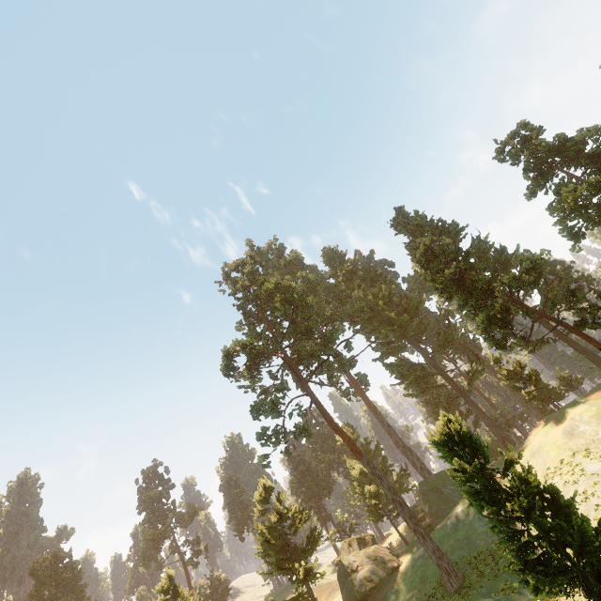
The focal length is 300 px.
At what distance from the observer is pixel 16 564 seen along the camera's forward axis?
257ft

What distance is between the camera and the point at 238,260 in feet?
172

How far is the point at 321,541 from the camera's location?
34281 mm

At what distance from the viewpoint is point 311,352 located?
40781mm

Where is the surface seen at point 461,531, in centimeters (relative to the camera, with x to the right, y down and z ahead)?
(1676, 2400, 3128)

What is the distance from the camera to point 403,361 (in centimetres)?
5209

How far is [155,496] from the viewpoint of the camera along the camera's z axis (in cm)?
6788

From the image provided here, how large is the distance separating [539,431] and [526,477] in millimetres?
32909

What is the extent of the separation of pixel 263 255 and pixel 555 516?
6245cm

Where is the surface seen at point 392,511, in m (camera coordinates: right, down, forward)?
(13.26, 30.54, 43.53)

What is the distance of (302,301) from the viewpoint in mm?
45531

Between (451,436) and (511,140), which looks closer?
(451,436)

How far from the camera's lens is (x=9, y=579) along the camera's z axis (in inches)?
2948

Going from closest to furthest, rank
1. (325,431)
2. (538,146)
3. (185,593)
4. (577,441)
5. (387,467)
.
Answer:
(538,146) < (577,441) < (185,593) < (387,467) < (325,431)

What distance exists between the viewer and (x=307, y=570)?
101 feet

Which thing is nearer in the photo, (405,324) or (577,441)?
(577,441)

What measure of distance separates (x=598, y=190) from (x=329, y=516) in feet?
232

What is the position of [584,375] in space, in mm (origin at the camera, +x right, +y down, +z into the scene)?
(72848, 19145, 77062)

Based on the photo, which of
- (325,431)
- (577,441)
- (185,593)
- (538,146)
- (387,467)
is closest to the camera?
(538,146)

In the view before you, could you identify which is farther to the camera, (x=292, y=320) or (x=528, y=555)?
(x=292, y=320)

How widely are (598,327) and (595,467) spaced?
13228 mm

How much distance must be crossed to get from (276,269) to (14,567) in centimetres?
10303

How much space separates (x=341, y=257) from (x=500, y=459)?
44.1 m
